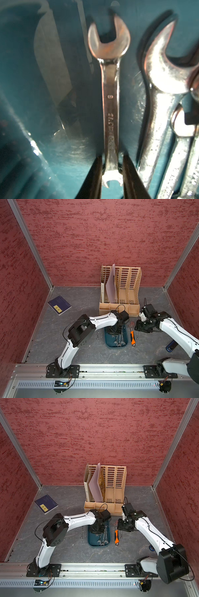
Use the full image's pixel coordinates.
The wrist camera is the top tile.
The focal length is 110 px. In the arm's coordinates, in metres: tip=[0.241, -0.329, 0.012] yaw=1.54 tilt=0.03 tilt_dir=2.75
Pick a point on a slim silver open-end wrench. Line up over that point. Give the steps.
Slim silver open-end wrench: at (110, 96)
Where the gripper would land: (112, 161)
Offset right in the picture ≈ -0.001 m
Offset up in the picture ≈ 0.059 m
Picture right, in the arm's axes = (cos(yaw), sin(yaw)) = (cos(1.54), sin(1.54)) = (0.031, 1.000)
Picture up, in the arm's axes = (-sin(yaw), cos(yaw)) = (-1.000, 0.031)
Move = offset right · picture right + offset up · picture up = -0.001 · (0.031, 1.000) + 0.059 · (-1.000, 0.031) = (-0.059, 0.001) m
Target = tip + move = (0.241, -0.329) + (-0.059, 0.001) = (0.182, -0.328) m
Distance to move = √((-0.059)² + 0.001²) = 0.059 m
Lined up to begin with (within 0.02 m)? 0.059 ≥ 0.02, so no
